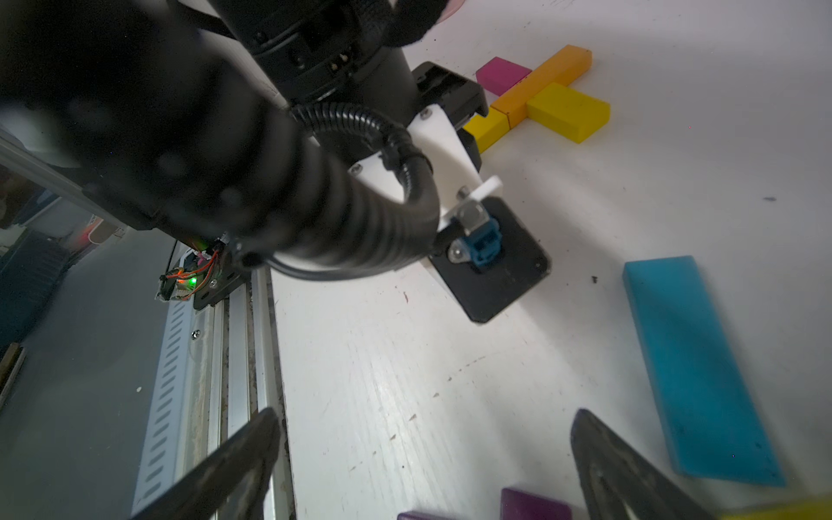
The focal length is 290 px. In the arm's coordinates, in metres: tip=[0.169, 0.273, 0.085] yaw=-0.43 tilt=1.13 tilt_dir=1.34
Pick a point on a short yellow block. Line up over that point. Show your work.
Short yellow block: at (570, 112)
Spot straight below the gripper: (477, 448)
Gap right in the image ≈ 0.103 m
Gap up in the image ≈ 0.209 m
Image right, in the arm's axes = (cos(yaw), sin(yaw)) = (cos(-0.43), sin(-0.43)) = (0.909, -0.417)
Image up, in the arm's axes = (-sin(yaw), cos(yaw)) = (0.417, 0.909)
Move = gap right × image right + gap up × image up = 0.103 × (0.909, -0.417) + 0.209 × (0.417, 0.909) = (0.181, 0.147) m
New position = tip + move = (0.169, 0.273) + (0.181, 0.147) = (0.350, 0.420) m
Length of the move = √(0.181² + 0.147²) = 0.233 m
Already lined up (within 0.02 m)? 0.233 ≥ 0.02, so no
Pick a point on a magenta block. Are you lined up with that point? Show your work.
Magenta block: at (501, 74)
Spot straight below the gripper: (477, 448)
Gap right in the image ≈ 0.064 m
Gap up in the image ≈ 0.302 m
Image right, in the arm's axes = (cos(yaw), sin(yaw)) = (cos(-0.43), sin(-0.43)) = (0.909, -0.417)
Image up, in the arm's axes = (-sin(yaw), cos(yaw)) = (0.417, 0.909)
Move = gap right × image right + gap up × image up = 0.064 × (0.909, -0.417) + 0.302 × (0.417, 0.909) = (0.184, 0.248) m
New position = tip + move = (0.169, 0.273) + (0.184, 0.248) = (0.353, 0.521) m
Length of the move = √(0.184² + 0.248²) = 0.309 m
Lined up (within 0.02 m)? 0.309 ≥ 0.02, so no
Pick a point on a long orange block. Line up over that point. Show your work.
Long orange block: at (561, 69)
Spot straight below the gripper: (477, 448)
Gap right in the image ≈ 0.112 m
Gap up in the image ≈ 0.265 m
Image right, in the arm's axes = (cos(yaw), sin(yaw)) = (cos(-0.43), sin(-0.43)) = (0.909, -0.417)
Image up, in the arm's axes = (-sin(yaw), cos(yaw)) = (0.417, 0.909)
Move = gap right × image right + gap up × image up = 0.112 × (0.909, -0.417) + 0.265 × (0.417, 0.909) = (0.212, 0.194) m
New position = tip + move = (0.169, 0.273) + (0.212, 0.194) = (0.381, 0.467) m
Length of the move = √(0.212² + 0.194²) = 0.287 m
Already lined up (within 0.02 m)? 0.287 ≥ 0.02, so no
